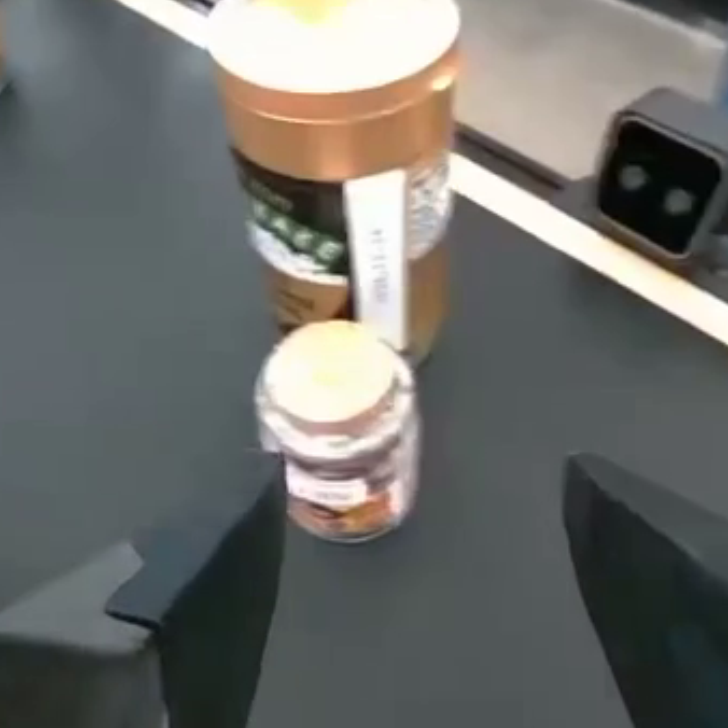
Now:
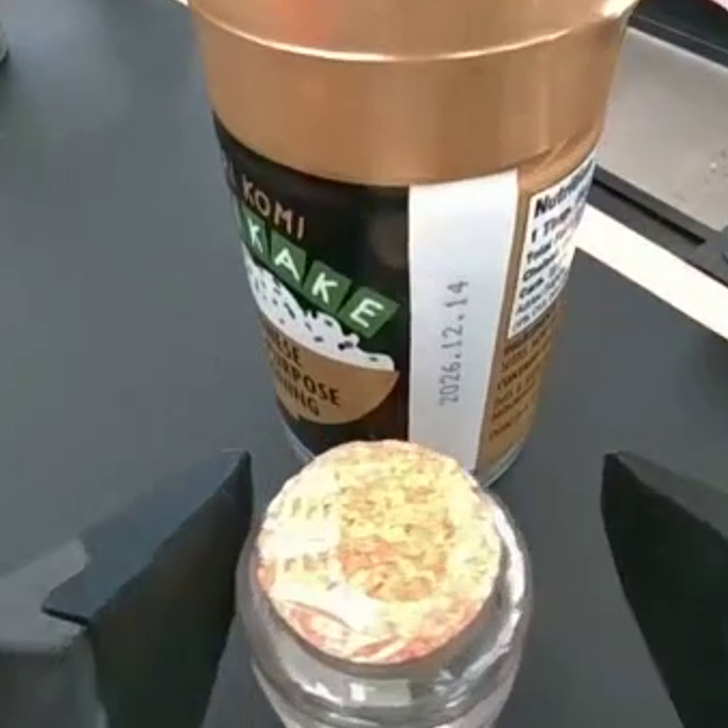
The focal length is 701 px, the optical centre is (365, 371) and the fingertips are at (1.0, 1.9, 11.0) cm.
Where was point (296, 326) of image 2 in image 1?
[285, 263]
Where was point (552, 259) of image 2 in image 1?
[430, 212]
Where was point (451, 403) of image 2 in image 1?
[383, 303]
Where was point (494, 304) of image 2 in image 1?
[399, 240]
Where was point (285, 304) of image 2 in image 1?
[279, 250]
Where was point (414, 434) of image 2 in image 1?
[361, 321]
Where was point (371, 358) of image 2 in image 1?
[332, 278]
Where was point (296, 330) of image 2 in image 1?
[285, 266]
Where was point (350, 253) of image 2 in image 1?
[315, 217]
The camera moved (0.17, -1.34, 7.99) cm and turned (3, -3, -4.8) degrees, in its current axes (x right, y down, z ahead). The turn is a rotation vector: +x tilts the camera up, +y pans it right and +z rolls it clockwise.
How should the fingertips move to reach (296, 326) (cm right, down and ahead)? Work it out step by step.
Match in image 1: (285, 263)
Lens distortion: small
With the camera's turn undone = (285, 263) rotated by (-3, 3, 4.8) degrees = (330, 296)
Disparity in x = 330 − 296 = 34 px
Pixels from centre = 330 − 365 = -35 px
Depth = (focal length × move right − pixels from centre × move ahead) ÷ disparity = (701 × 0.17 − (-35) × 7.99) ÷ 34 = (119.17 − (-279.65)) ÷ 34 = 398.82 ÷ 34 = 11.7 cm
Right of the camera = (x − centre x) × depth ÷ focal length = (296 − 365) × 11.7 ÷ 701 = -1.2 cm
Down from the camera = (y − centre y) × depth ÷ focal length = (326 − 371) × 11.7 ÷ 701 = -0.8 cm
Offset = (right, down, depth) − fingertips = (-1.2, -0.8, 11.7) − (1.0, 1.9, 11.0) = (-2.2, -2.7, 0.7) cm
Would the fingertips close on that exact spot? no
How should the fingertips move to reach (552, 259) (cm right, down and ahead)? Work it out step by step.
Match in image 1: (430, 212)
Lens distortion: small
With the camera's turn undone = (430, 212) rotated by (-3, 3, 4.8) degrees = (478, 257)
Disparity in x = 478 − 552 = -74 px
Pixels from centre = 478 − 365 = 113 px
Depth = (focal length × move right − pixels from centre × move ahead) ÷ disparity = (701 × 0.17 − 113 × 7.99) ÷ (-74) = (119.17 − 902.87) ÷ (-74) = -783.7 ÷ (-74) = 10.6 cm
Right of the camera = (x − centre x) × depth ÷ focal length = (552 − 365) × 10.6 ÷ 701 = 2.8 cm
Down from the camera = (y − centre y) × depth ÷ focal length = (259 − 371) × 10.6 ÷ 701 = -1.7 cm
Offset = (right, down, depth) − fingertips = (2.8, -1.7, 10.6) − (1.0, 1.9, 11.0) = (1.8, -3.6, -0.4) cm
Would the fingertips close on that exact spot? no
